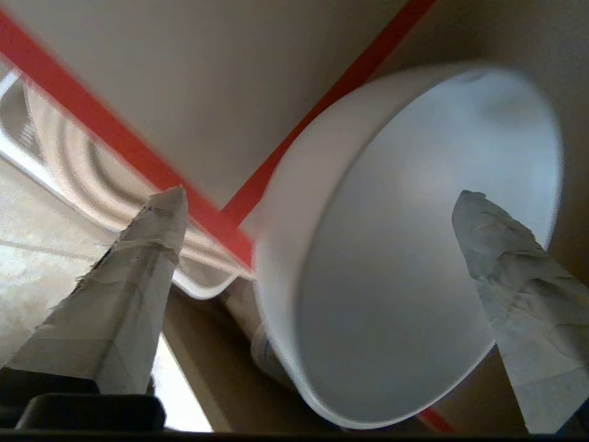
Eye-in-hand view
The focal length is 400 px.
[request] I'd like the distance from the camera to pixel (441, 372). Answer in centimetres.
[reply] 14.9 centimetres
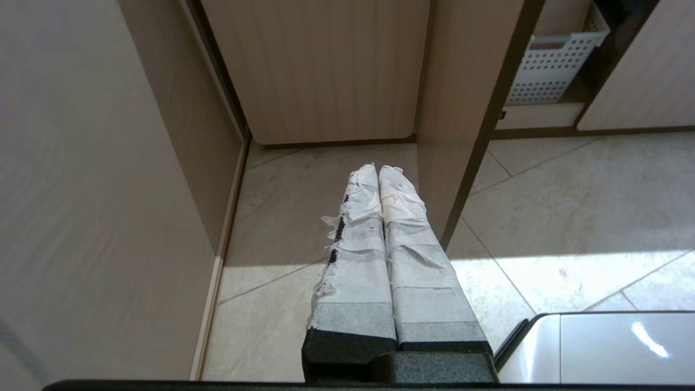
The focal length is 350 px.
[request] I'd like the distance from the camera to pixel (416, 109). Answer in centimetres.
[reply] 85.1 centimetres
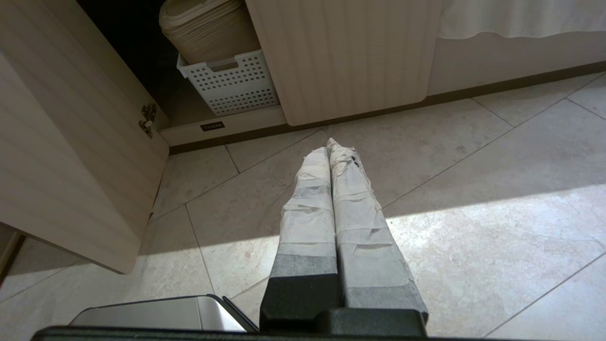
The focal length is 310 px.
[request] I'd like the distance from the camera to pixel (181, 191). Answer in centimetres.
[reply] 93.8 centimetres
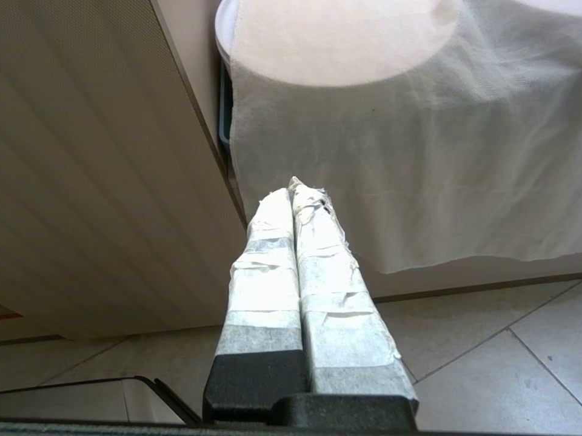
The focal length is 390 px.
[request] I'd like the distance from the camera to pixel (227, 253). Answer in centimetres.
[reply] 48.7 centimetres
